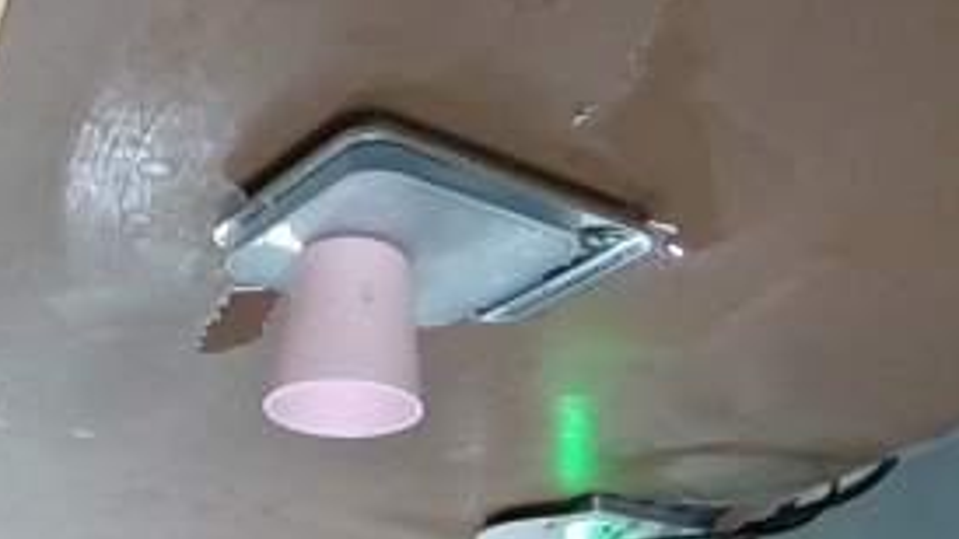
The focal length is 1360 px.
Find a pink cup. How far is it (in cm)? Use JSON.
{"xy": [348, 337], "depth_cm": 64.6}
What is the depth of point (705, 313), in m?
0.903
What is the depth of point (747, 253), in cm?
82.5
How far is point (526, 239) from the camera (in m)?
0.708
